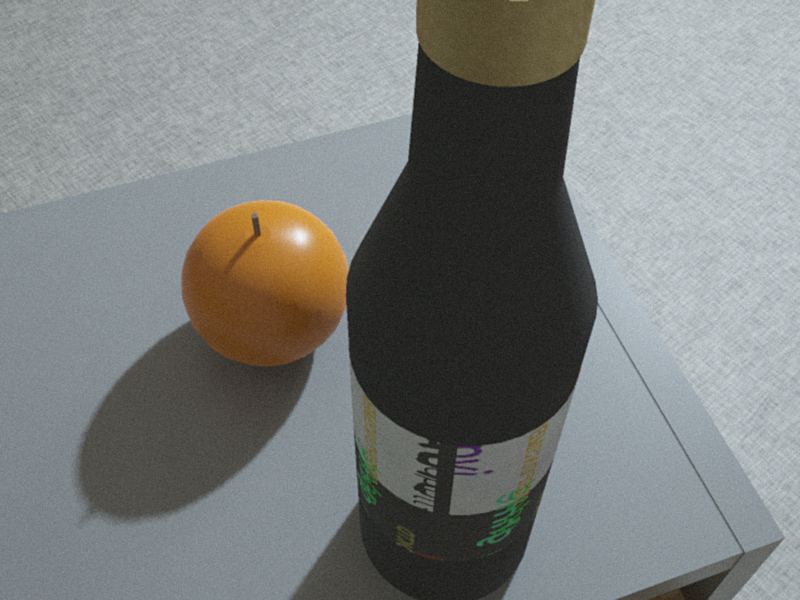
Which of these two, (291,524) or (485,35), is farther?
(291,524)

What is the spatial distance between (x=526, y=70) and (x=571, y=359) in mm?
81

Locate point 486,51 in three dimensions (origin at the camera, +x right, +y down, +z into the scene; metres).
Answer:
(0.014, -0.040, 0.154)

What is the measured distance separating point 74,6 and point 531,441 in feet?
3.936

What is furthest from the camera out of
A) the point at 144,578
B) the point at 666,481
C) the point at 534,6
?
the point at 666,481

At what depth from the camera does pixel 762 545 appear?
0.337 meters

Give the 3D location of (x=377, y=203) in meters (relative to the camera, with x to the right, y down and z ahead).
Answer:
(-0.010, -0.043, 0.429)

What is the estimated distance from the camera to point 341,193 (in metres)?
0.432

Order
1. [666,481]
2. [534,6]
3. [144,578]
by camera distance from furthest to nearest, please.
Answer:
[666,481] → [144,578] → [534,6]

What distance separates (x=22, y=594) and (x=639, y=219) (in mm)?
850

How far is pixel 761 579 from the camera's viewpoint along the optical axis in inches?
32.34

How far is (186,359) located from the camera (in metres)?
0.380

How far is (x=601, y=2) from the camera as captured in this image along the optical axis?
1279 mm

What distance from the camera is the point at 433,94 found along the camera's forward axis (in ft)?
0.556

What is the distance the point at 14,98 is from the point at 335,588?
1003 mm

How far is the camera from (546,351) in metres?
0.211

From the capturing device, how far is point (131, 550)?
1.097 feet

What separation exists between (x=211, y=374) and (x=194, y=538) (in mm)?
67

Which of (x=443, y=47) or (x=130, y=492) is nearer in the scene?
(x=443, y=47)

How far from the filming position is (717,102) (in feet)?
3.831

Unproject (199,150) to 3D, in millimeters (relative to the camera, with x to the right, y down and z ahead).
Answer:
(-231, -172, 1113)

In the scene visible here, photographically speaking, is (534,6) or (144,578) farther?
(144,578)

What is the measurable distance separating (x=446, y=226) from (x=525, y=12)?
53mm
